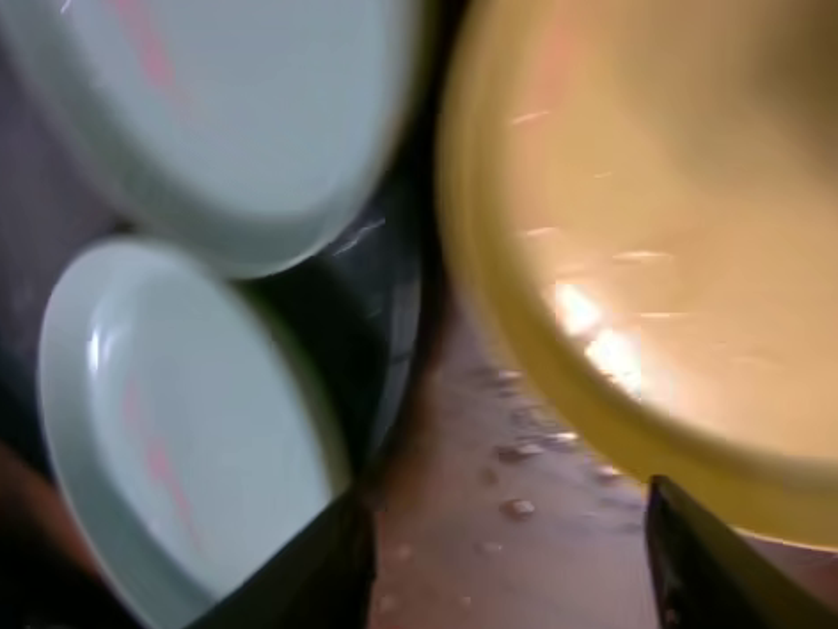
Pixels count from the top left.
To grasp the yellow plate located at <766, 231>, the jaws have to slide right.
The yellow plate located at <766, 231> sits 14.7cm from the camera.
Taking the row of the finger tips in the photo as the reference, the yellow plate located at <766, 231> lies above it.
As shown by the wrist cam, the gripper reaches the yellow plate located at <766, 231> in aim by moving up.
